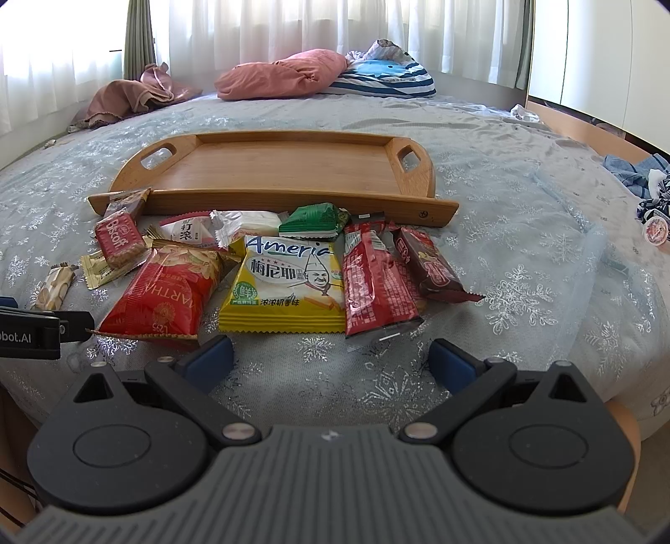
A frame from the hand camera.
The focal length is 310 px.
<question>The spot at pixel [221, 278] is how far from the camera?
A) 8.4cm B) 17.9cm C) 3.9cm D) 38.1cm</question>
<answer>B)</answer>
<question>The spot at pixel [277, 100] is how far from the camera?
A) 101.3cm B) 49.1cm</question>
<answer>A)</answer>
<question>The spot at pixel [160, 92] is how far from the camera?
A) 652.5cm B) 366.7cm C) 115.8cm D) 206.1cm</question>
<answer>C)</answer>
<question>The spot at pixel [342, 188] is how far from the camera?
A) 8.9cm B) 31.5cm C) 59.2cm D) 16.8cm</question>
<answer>B)</answer>
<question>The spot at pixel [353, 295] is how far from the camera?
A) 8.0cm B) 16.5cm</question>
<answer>B)</answer>
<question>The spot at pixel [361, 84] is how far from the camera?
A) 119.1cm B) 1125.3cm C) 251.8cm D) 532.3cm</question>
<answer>A)</answer>
